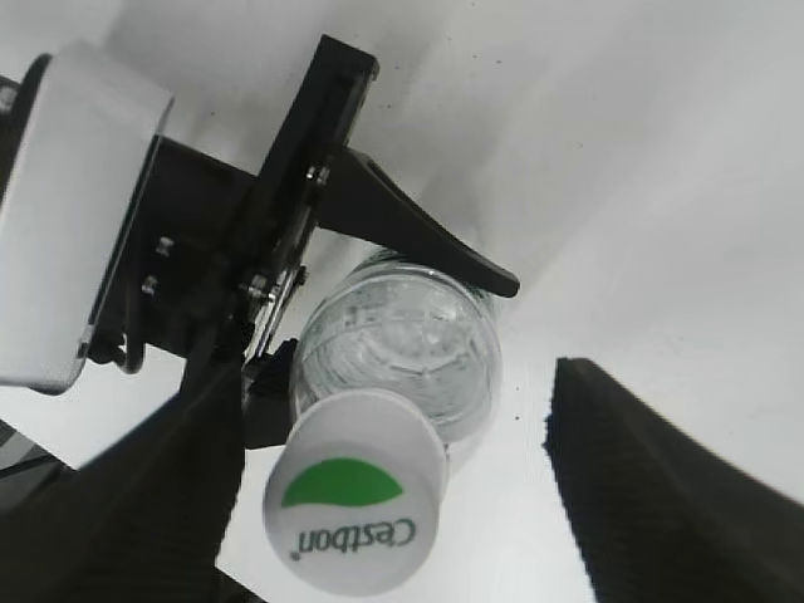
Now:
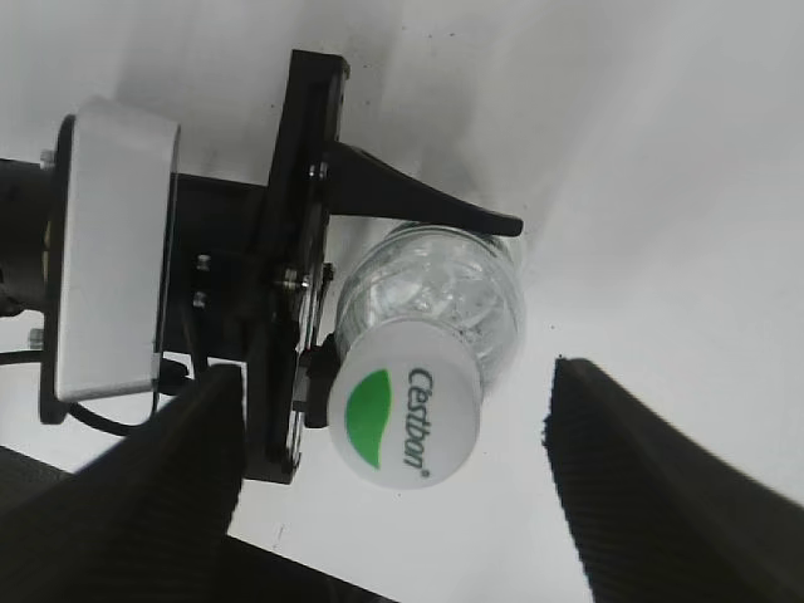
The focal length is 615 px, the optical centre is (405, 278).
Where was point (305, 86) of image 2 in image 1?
[327, 78]
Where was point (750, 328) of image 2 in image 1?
[716, 440]
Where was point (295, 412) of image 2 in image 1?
hidden
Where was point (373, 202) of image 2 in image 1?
[369, 225]
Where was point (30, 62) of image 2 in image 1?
out of view
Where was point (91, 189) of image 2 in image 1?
[46, 149]
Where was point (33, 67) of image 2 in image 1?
out of view
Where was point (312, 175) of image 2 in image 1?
[309, 177]
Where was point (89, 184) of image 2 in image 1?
[46, 143]
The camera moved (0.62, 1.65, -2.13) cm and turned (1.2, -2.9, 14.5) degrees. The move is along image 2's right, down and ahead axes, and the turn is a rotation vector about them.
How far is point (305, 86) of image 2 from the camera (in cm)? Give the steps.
In image 1: (327, 78)
Lens distortion: small
Corrected for the turn = (327, 78) rotated by (-1.2, 2.9, -14.5) degrees = (313, 115)
Shift in y = 115 - 86 = 29 px
Pixels from centre = 115 - 278 = -163 px
Depth = (focal length * move down - pixels from centre * move ahead) / shift = (615 * 1.65 - (-163) * (-2.13)) / 29 = (1014.75 - 347.19) / 29 = 667.56 / 29 = 23.0 cm
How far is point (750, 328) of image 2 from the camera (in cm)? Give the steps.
In image 1: (716, 440)
Lens distortion: small
Corrected for the turn = (716, 440) rotated by (-1.2, 2.9, -14.5) degrees = (791, 369)
Shift in x = 791 - 750 = 41 px
Pixels from centre = 791 - 405 = 386 px
Depth = (focal length * move right - pixels from centre * move ahead) / shift = (615 * 0.62 - 386 * (-2.13)) / 41 = (381.3 - (-822.18)) / 41 = 1203.48 / 41 = 29.4 cm
